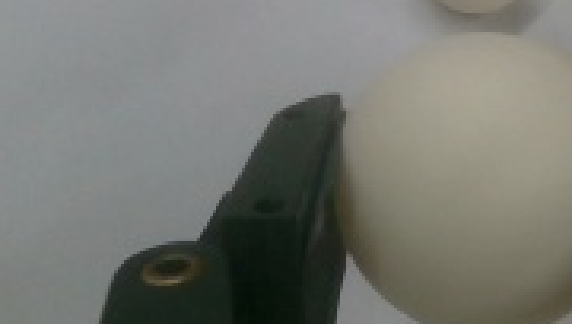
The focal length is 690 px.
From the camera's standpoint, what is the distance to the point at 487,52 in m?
0.074

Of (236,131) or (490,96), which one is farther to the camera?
(236,131)

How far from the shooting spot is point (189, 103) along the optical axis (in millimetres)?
211

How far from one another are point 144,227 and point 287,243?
12.8cm

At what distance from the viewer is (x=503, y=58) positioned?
0.073m

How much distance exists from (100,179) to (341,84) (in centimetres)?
7.3

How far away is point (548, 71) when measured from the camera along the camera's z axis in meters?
0.072

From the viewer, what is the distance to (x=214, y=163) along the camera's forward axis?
0.660 ft

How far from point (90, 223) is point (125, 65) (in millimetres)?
51

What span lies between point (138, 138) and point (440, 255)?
0.149 m

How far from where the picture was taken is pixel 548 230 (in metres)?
0.067

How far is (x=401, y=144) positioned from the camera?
7.2cm

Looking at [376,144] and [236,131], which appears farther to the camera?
[236,131]

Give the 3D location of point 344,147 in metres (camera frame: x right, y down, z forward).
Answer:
(0.007, -0.002, 0.082)

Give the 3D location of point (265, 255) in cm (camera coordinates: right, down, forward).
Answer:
(-0.2, 0.9, 7.3)

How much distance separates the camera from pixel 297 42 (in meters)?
0.220

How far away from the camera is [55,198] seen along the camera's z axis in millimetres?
199

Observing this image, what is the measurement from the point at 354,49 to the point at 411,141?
15.1 cm

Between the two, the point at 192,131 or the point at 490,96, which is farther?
the point at 192,131

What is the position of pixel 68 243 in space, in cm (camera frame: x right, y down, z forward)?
(-5.5, 2.0, 19.3)
